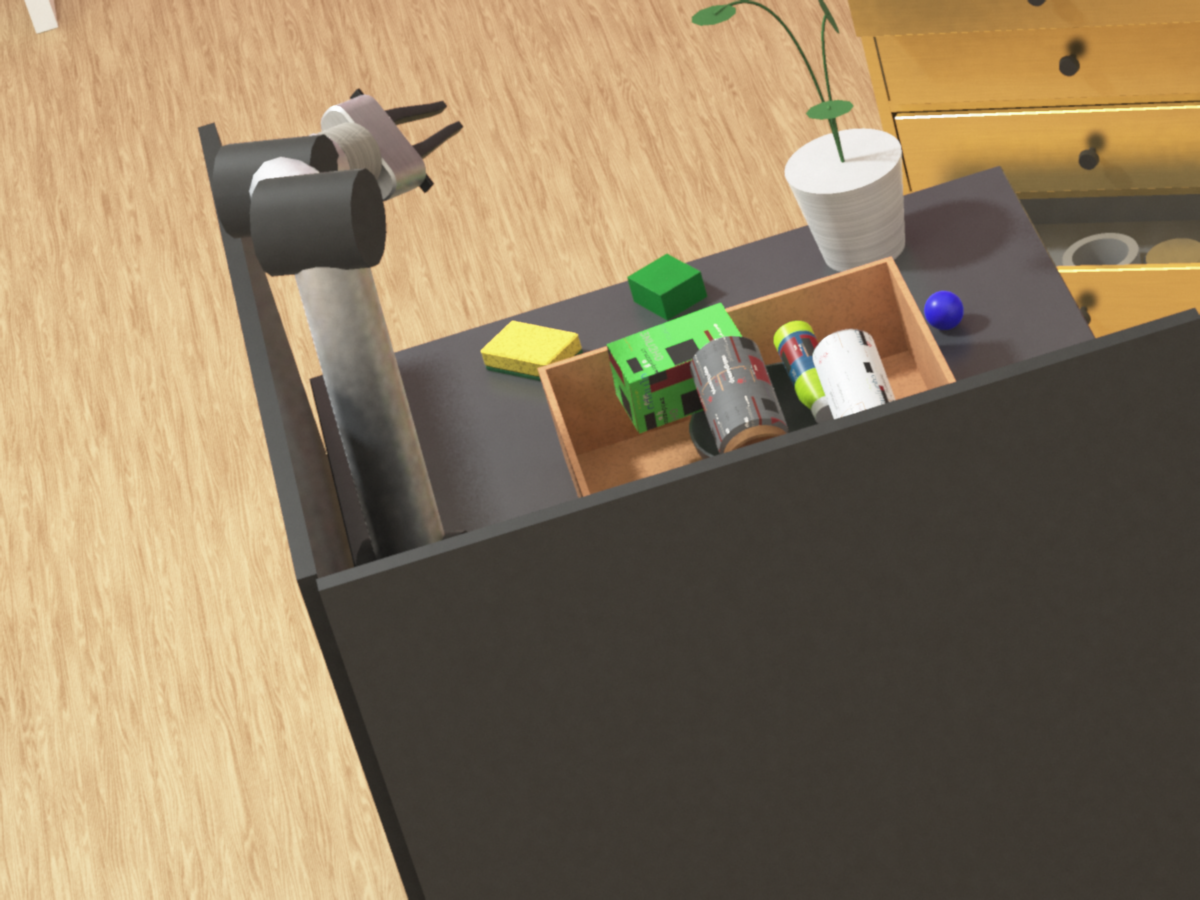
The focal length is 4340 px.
- distance from camera to point column 912, row 347? Reply in plain English.
- Roughly 4.68m from the viewpoint.
- distance from the block at column 667, row 286 to point column 625, row 389? Reply in plain English.
- Estimated: 0.35m.
- Camera distance of the box at column 664, row 366? Reply in plain English.
- I'd estimate 4.55m.
- Give me the direct distance from the sponge at column 529, row 349 to the box at column 664, row 366. Reply in plain English.
- 0.36m or so.
- Camera-to-sponge at column 529, row 349 range? Reply in plain English.
- Roughly 4.87m.
- Estimate the real-world distance between point column 866, row 238 and the can at column 851, row 372. Reply in plain English.
- About 0.42m, straight-line.
